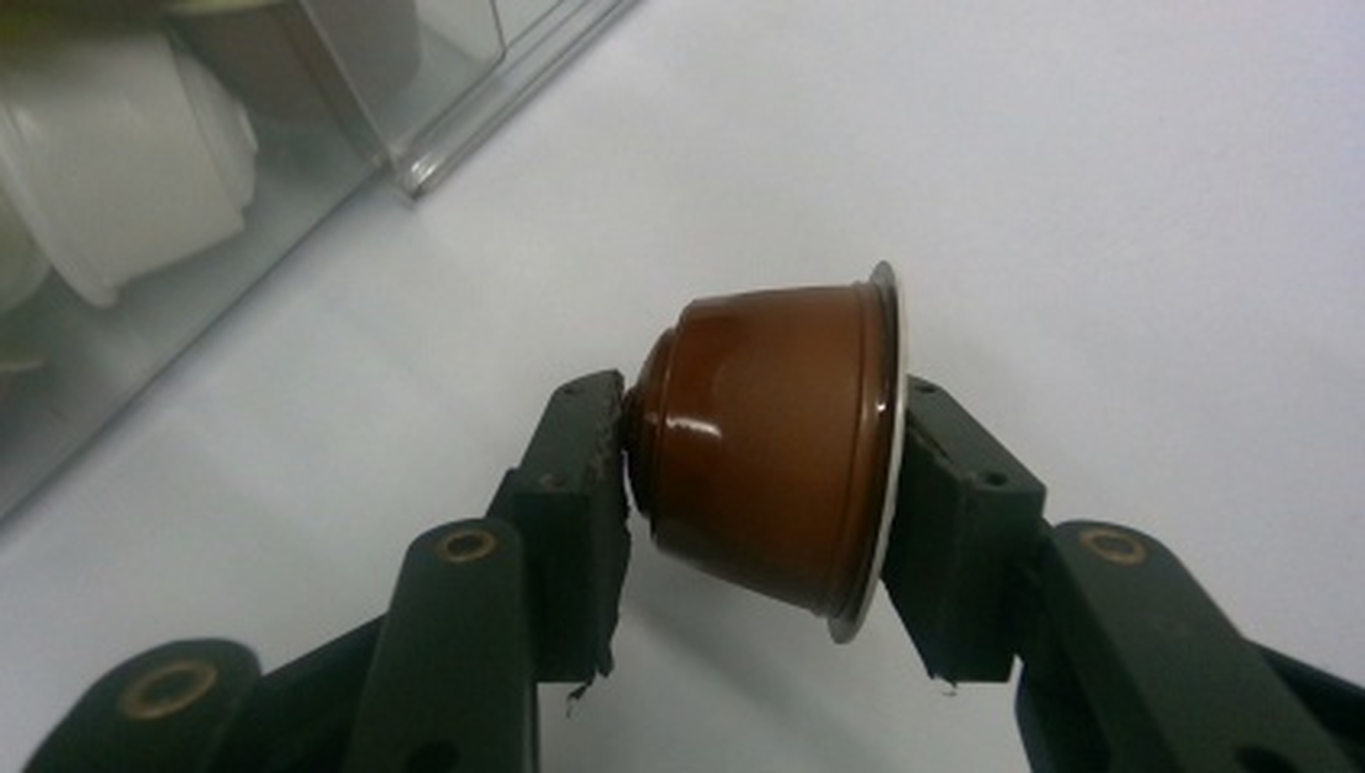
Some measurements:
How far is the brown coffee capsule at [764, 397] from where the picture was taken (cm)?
8.5
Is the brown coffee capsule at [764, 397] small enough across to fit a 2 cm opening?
no
